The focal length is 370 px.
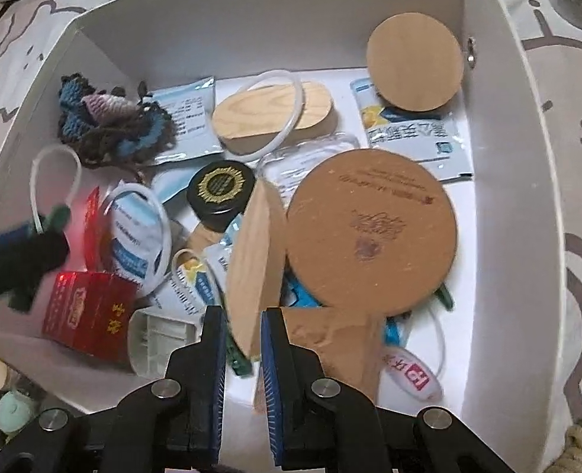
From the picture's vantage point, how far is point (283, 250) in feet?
0.66

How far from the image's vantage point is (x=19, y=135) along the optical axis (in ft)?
0.67

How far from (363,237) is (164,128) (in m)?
0.17

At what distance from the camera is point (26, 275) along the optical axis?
4.53 inches

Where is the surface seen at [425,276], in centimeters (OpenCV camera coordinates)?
(7.1, 2.1, 18.0)

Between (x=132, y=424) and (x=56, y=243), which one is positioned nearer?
(x=132, y=424)

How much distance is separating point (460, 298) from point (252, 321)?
4.81 inches

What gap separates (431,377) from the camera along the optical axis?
0.580ft

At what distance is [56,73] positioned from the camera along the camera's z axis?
0.23 metres

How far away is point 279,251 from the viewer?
0.20m

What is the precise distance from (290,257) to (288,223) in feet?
0.07

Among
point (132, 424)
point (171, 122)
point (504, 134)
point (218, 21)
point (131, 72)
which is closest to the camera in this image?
point (132, 424)

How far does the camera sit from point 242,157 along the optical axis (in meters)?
0.25

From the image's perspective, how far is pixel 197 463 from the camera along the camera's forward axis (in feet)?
0.21

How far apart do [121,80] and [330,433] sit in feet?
1.11

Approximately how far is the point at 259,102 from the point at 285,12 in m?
0.07

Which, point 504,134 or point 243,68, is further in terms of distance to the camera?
point 243,68

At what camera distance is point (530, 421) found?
86 millimetres

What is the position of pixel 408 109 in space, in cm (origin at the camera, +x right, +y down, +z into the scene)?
(8.0, -8.3, 22.5)

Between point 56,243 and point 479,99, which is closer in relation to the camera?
point 56,243

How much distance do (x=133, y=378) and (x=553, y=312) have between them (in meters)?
0.22

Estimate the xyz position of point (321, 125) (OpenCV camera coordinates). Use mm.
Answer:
(22, -74, 238)

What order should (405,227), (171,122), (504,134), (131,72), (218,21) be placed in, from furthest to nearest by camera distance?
(131,72), (171,122), (218,21), (405,227), (504,134)
